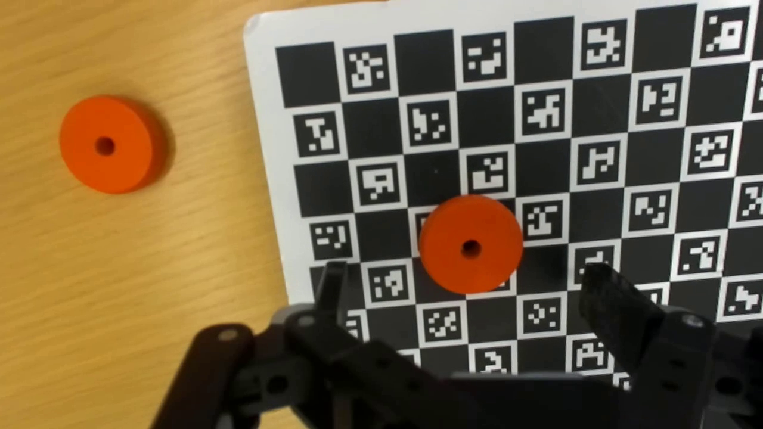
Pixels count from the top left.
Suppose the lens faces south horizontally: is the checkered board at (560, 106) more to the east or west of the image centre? West
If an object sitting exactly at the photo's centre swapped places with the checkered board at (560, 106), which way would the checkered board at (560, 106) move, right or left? Left
